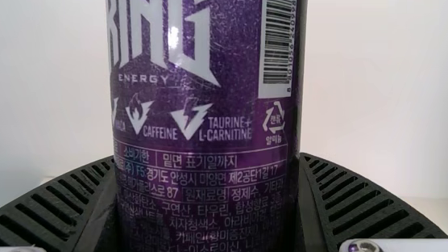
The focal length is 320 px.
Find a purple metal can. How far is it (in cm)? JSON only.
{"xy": [206, 20], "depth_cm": 7.2}
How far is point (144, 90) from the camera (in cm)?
7.7
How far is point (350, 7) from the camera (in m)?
0.259
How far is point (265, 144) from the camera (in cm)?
8.3
